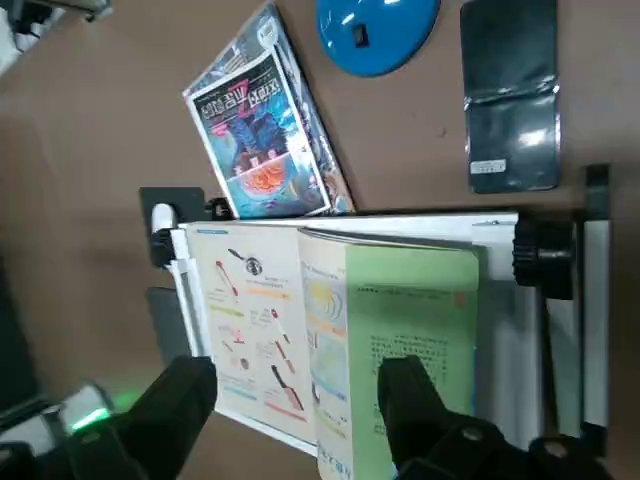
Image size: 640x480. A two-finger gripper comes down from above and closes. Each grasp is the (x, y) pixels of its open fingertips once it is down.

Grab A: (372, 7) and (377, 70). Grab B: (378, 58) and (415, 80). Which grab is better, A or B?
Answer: A

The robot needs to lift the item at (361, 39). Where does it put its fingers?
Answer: [[369, 18], [373, 62]]

